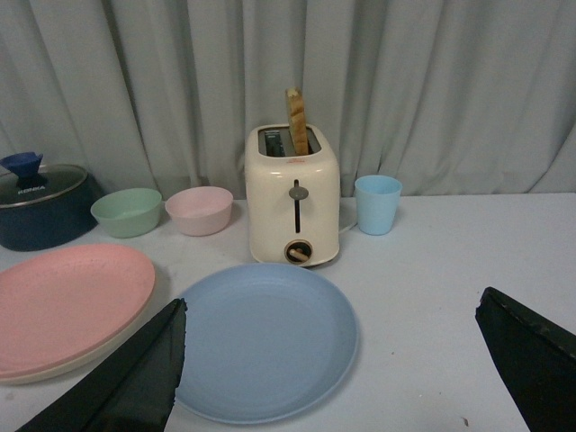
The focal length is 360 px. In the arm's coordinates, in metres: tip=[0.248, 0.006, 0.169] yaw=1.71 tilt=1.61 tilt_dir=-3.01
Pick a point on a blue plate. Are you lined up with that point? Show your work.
Blue plate: at (262, 338)
Spot straight below the gripper: below the picture
Gap right in the picture ≈ -0.045 m
Gap up in the picture ≈ 0.224 m
Picture right, in the arm's axes = (cos(yaw), sin(yaw)) = (cos(1.71), sin(1.71)) = (-0.139, 0.990)
Picture up, in the arm's axes = (-sin(yaw), cos(yaw)) = (-0.990, -0.139)
Move = gap right · picture right + gap up · picture up = -0.045 · (-0.139, 0.990) + 0.224 · (-0.990, -0.139) = (-0.216, -0.076) m
Goal = tip + move = (0.248, 0.006) + (-0.216, -0.076) = (0.032, -0.070) m
Distance to move = √((-0.216)² + (-0.076)²) = 0.229 m
Lined up (within 0.02 m)? 0.229 ≥ 0.02, so no
